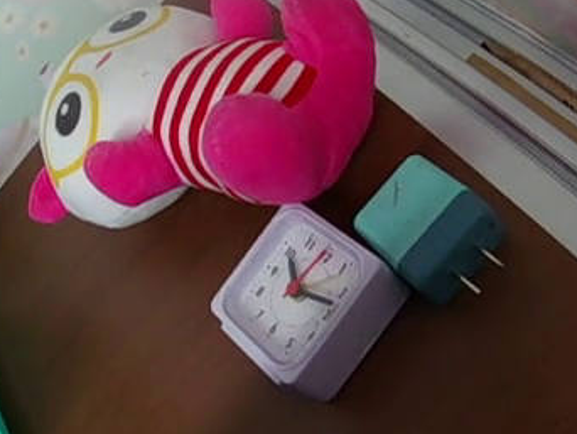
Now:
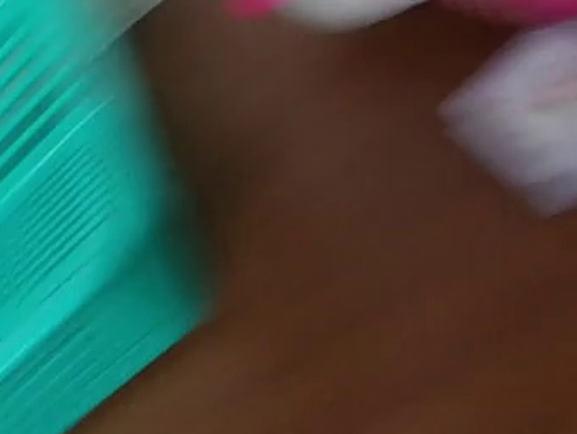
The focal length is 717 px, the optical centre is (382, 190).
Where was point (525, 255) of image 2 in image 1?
out of view
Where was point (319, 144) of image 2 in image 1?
[118, 351]
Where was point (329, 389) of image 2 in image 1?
out of view
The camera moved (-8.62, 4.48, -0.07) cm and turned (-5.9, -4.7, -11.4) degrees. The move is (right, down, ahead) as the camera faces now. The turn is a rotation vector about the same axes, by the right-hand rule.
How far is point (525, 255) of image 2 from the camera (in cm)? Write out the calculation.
In image 1: out of view, so can't triangulate
Depth ≈ 28.8 cm
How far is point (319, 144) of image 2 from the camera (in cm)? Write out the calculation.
In image 1: (118, 351)
Lens distortion: too large to triangulate
Depth ≈ 36.2 cm
